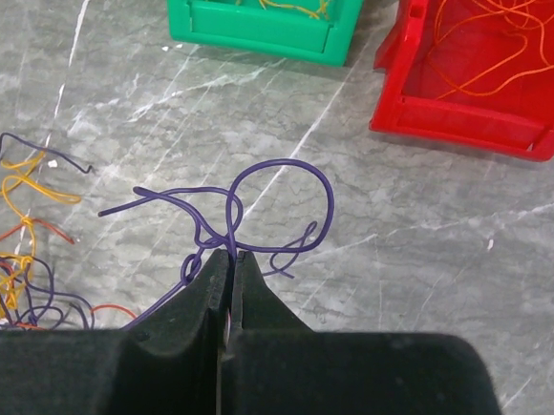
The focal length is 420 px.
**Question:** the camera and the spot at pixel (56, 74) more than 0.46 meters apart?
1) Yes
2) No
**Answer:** 2

